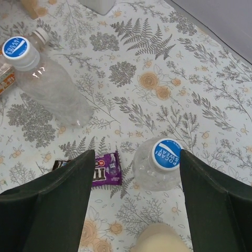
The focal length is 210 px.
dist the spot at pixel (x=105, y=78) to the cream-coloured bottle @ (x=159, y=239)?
32.0 centimeters

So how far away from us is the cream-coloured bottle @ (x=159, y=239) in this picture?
24.9 centimeters

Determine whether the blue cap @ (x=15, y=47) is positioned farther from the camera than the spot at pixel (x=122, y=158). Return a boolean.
False

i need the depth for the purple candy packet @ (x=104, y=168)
37.4 centimeters

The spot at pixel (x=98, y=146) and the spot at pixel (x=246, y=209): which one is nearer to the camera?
The spot at pixel (x=246, y=209)

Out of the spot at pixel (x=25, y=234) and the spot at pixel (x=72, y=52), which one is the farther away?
The spot at pixel (x=72, y=52)

